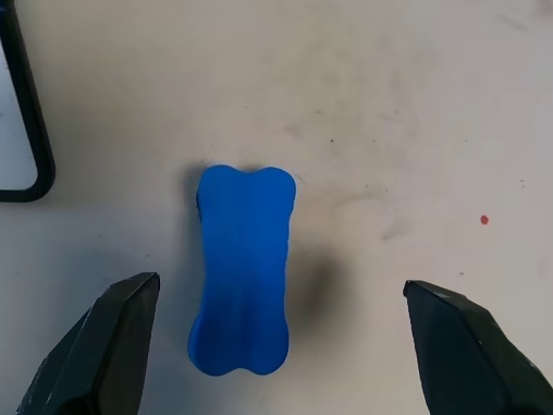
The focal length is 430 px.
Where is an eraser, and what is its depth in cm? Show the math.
Position in the image: (244, 267)
Endpoints: (237, 368), (247, 171)
Apparent size = sqrt((247 - 237)^2 + (368 - 171)^2) = 197 px
Physical size: about 6.3 cm
Distance from the camera = focal length * physical size / apparent size = 430 * 6.3 / 197 = 13.8 cm
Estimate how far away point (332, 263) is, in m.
0.150
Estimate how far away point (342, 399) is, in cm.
14.5
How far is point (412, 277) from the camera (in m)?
0.149
